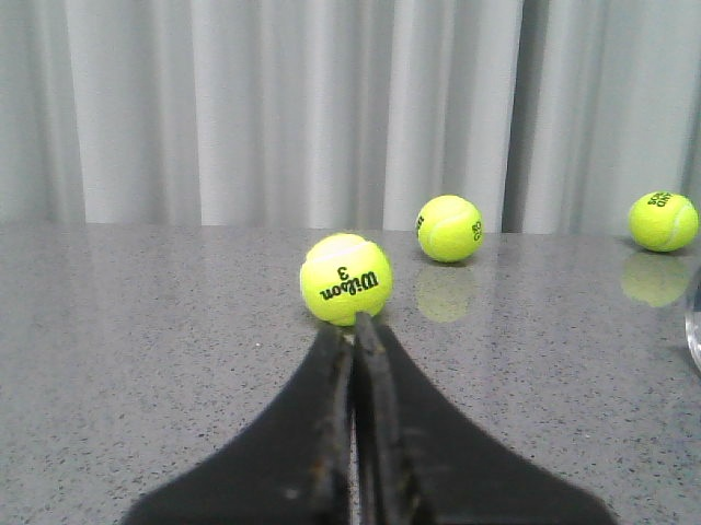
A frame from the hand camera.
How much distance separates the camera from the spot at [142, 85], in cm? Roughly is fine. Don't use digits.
Sixty-seven centimetres
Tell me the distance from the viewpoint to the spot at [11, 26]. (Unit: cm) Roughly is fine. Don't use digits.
Sixty-four centimetres
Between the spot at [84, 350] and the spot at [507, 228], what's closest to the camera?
The spot at [84, 350]
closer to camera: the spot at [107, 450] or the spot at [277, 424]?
The spot at [277, 424]
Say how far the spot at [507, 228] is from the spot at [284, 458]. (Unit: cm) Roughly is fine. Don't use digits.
Sixty-seven centimetres
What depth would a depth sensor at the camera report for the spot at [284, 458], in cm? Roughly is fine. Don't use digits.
Seven centimetres
